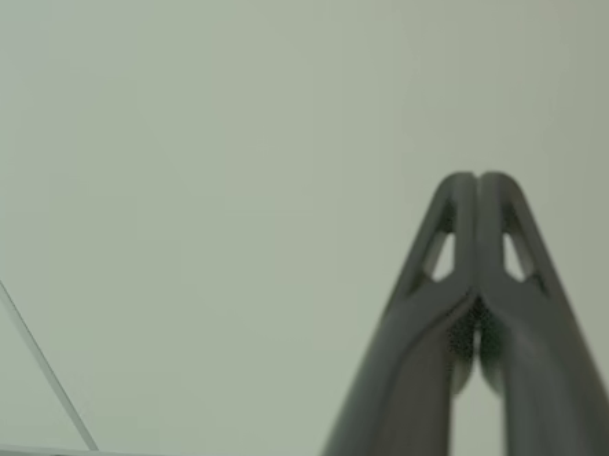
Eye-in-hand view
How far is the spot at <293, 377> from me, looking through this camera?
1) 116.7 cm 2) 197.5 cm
1) 116.7 cm
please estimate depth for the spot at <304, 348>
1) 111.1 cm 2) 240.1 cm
1) 111.1 cm
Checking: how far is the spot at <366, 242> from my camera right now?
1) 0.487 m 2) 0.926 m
2) 0.926 m
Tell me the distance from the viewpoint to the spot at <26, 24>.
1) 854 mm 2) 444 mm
1) 854 mm
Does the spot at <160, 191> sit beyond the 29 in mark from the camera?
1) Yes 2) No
1) Yes
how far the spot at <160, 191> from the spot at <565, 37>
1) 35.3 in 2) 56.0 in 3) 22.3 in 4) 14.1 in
3) 22.3 in
